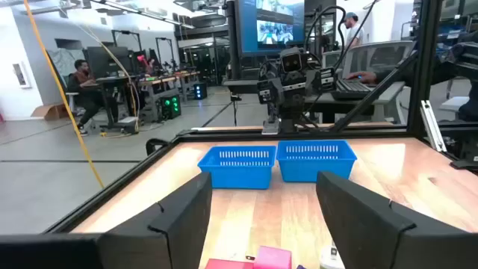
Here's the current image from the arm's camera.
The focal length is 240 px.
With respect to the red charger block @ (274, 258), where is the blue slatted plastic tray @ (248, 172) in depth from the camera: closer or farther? Farther.
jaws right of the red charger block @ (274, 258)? No.
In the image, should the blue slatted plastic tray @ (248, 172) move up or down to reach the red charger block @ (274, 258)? Down.
